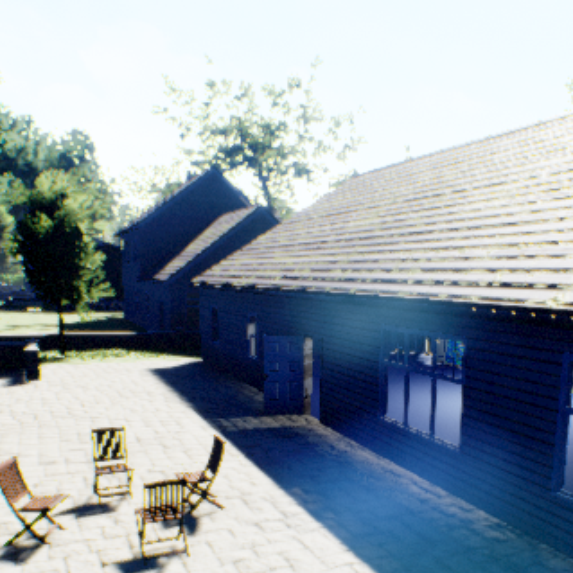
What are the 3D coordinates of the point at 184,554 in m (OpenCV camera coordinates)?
(-1.41, 3.66, 7.68)

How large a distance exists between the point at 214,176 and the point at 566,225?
122ft

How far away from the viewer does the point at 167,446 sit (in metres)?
13.0

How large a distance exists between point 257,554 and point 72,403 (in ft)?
37.8

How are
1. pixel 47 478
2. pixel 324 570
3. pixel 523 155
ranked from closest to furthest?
pixel 324 570 < pixel 47 478 < pixel 523 155

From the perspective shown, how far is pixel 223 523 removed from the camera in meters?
8.65

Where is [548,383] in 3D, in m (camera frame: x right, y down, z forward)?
(3.71, 1.35, 7.59)

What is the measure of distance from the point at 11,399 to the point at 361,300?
11794 millimetres

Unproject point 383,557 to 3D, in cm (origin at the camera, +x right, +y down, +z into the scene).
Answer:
(129, 371, 728)

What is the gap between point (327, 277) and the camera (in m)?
14.9

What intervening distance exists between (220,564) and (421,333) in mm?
5531

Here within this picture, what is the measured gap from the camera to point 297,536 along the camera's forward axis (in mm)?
8092

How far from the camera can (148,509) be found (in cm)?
801

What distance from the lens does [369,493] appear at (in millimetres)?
9742

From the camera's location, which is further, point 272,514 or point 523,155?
point 523,155

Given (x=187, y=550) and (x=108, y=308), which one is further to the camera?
(x=108, y=308)

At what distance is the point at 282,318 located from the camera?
57.2ft

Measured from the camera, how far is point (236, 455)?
480 inches

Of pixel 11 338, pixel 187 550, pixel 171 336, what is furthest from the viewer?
pixel 171 336

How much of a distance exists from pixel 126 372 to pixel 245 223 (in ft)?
45.2

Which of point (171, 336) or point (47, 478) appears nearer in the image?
point (47, 478)

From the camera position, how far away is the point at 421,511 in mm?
8849

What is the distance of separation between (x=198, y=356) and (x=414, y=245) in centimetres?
1721
